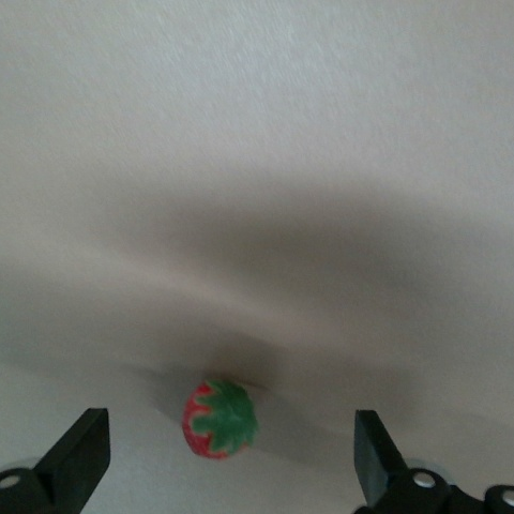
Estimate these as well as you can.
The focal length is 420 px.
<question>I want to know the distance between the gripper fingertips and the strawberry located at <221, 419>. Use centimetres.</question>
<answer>Around 0.5 centimetres to the strawberry located at <221, 419>.</answer>
